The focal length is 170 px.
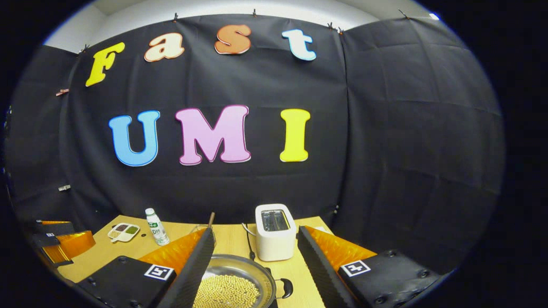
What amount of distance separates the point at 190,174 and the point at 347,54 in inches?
53.35

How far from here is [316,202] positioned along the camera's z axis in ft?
3.382

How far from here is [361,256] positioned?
0.268ft

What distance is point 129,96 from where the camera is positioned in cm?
65.1

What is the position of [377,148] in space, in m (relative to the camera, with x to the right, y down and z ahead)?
(0.590, -0.036, 0.847)

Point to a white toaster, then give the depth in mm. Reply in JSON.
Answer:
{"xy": [275, 230], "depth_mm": 479}

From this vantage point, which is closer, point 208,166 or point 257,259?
point 257,259

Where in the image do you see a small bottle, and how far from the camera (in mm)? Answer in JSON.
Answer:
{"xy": [156, 226], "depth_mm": 492}

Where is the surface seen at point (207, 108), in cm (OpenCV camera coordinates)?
(-33.6, -26.5, 79.8)

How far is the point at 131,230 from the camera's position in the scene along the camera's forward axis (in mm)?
528

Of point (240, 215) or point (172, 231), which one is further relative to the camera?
point (240, 215)

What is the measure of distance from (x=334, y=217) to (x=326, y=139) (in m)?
0.635

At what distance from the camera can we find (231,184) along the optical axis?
0.874 m

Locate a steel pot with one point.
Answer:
(232,293)

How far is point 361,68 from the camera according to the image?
877 millimetres

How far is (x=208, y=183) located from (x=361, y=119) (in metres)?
0.987

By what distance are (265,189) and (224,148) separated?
336 mm

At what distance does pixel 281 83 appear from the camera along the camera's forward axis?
2.885 ft

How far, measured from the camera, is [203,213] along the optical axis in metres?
0.856
